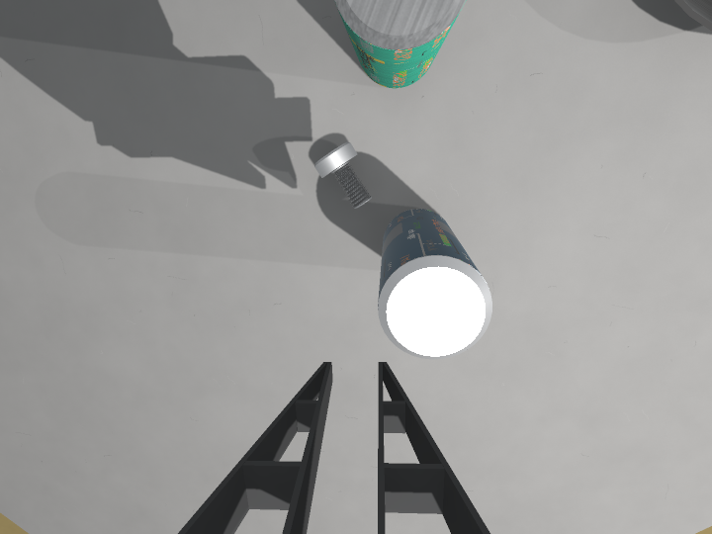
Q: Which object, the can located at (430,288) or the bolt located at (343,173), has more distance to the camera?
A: The bolt
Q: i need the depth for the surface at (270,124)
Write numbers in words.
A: Twenty-nine centimetres
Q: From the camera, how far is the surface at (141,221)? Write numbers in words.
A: Thirty-two centimetres
